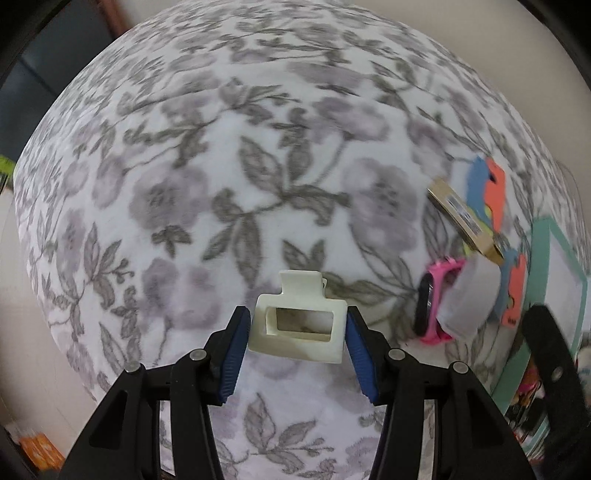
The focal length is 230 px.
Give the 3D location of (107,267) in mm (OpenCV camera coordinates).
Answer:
(-159, 11, 144)

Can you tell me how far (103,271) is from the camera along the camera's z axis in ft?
0.47

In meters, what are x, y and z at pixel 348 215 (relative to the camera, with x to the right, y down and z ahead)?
(0.037, -0.026, 0.152)

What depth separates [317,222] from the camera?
15.1cm

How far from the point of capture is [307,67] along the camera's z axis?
172 mm

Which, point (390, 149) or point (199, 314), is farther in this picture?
point (390, 149)

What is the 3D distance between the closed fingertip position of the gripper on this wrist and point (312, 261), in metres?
0.04

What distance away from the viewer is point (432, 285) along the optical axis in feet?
0.43

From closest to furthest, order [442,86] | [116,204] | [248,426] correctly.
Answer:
1. [248,426]
2. [116,204]
3. [442,86]

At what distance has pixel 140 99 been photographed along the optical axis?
0.17 metres

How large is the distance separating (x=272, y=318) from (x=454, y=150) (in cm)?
21.9

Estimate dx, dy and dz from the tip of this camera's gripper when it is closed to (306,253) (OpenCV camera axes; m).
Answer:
(0.008, -0.035, 0.018)

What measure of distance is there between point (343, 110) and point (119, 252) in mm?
223

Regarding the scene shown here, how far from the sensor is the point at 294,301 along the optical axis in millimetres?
111

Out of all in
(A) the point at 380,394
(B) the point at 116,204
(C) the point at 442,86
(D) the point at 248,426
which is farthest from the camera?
(C) the point at 442,86

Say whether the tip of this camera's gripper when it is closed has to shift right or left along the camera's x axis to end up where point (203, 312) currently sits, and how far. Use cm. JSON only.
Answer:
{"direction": "left", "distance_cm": 6.1}

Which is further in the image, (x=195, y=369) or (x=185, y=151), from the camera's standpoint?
(x=185, y=151)

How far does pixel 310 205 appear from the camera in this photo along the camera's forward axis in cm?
15.3

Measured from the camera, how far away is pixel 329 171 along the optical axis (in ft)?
0.51

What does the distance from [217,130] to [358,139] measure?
0.12 meters

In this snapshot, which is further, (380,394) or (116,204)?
(116,204)

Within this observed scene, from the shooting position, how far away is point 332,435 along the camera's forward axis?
129mm

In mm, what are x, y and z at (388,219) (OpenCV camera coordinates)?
(67, -25, 153)

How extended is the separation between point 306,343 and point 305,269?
0.05 meters

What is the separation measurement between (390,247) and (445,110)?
18.1 cm

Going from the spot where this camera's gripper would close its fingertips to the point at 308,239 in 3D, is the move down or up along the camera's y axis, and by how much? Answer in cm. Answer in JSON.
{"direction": "up", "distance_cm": 4.5}

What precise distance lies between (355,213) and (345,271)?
0.04 meters
